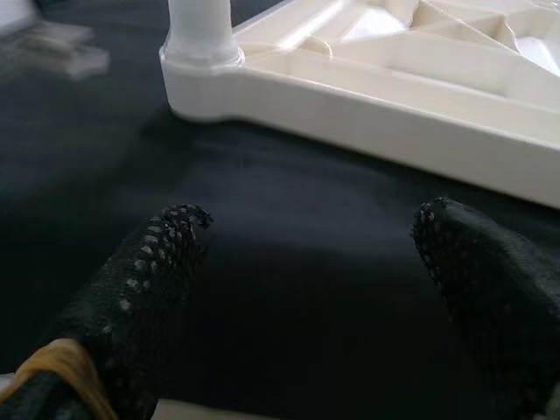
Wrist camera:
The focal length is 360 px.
How far from the surface at [392, 178] is the surface at [59, 99]? Reply in plain English.
Answer: Best guess: 0.219 metres.
How far from the surface at [507, 403] is the surface at [467, 165]? Reply in plain English.
Answer: Best guess: 0.148 metres.
How far from the surface at [346, 135] is the surface at [286, 268]? Reply in plain English.
Answer: Best guess: 0.092 metres.
Seen from the camera, which is farther off, the surface at [290, 226] or the surface at [59, 99]? Reply in plain English.
Answer: I think the surface at [59, 99].
Check whether the distance from the camera to the surface at [392, 178] exceeds 0.083 metres. Return a boolean.
Answer: true
